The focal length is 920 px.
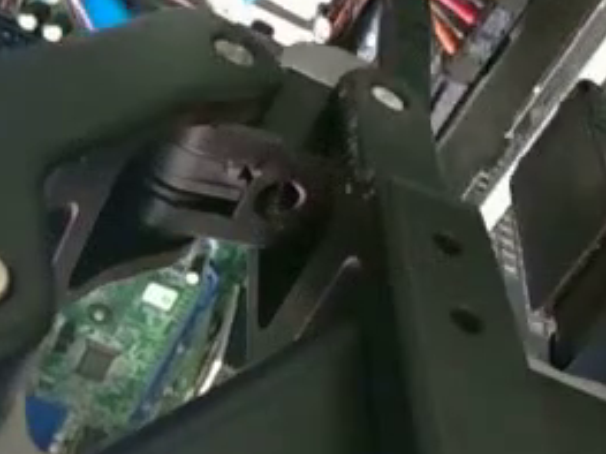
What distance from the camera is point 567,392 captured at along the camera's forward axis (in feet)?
0.30

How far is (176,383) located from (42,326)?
323mm

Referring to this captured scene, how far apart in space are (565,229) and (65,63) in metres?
0.08

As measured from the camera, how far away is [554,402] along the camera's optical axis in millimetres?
89

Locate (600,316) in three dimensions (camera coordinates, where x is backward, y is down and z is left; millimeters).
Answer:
(-122, 12, -40)

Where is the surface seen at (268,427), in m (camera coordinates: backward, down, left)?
(-0.076, 0.016, 0.002)

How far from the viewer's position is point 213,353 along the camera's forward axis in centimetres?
36.7

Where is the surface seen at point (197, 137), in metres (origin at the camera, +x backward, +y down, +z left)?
(-0.109, -0.011, 0.012)

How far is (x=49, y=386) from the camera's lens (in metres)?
0.47

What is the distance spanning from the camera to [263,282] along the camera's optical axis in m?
0.12

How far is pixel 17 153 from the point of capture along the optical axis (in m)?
0.08

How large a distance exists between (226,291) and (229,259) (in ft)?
0.06

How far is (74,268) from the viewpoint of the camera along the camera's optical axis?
102mm

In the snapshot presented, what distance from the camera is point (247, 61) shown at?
0.12 metres

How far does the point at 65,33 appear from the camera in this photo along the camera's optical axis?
0.34 metres

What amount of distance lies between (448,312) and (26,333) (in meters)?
0.04
